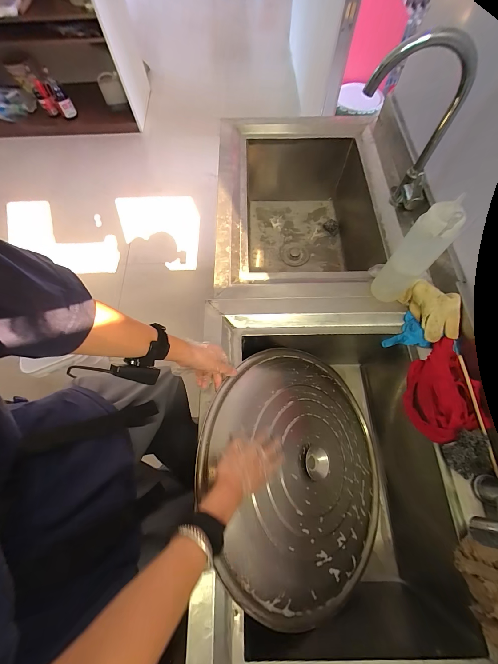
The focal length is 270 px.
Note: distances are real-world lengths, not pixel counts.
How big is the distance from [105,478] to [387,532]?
2.252 feet

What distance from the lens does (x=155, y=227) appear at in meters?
1.688

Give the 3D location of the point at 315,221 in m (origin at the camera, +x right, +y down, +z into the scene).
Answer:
(0.267, -0.440, 1.067)

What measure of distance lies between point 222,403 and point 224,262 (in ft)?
1.149

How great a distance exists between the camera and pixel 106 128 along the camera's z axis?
207.1cm

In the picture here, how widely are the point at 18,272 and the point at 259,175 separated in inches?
38.96

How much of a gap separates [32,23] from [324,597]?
2.818 meters

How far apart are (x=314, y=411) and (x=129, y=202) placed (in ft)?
5.793

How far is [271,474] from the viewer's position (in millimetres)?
476

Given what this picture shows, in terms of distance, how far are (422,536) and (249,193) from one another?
4.044ft

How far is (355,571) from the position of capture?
1.825ft

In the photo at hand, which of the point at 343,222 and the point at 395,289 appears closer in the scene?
the point at 395,289

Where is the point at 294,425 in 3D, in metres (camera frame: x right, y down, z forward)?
(0.098, 0.201, 0.577)

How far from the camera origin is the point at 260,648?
41.4cm

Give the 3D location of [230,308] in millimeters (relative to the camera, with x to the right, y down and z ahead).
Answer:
(-42, -54, 616)

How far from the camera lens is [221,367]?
52.8cm

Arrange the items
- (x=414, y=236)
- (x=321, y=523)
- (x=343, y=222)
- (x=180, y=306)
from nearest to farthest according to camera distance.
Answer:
(x=414, y=236) < (x=321, y=523) < (x=343, y=222) < (x=180, y=306)

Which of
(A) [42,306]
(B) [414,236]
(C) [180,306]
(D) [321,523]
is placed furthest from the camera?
(C) [180,306]

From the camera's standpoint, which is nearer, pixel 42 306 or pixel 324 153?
pixel 42 306

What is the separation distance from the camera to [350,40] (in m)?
1.496

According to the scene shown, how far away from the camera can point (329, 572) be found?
0.512 m

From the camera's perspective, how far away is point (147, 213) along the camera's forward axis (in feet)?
5.587

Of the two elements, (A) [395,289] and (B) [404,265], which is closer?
(B) [404,265]
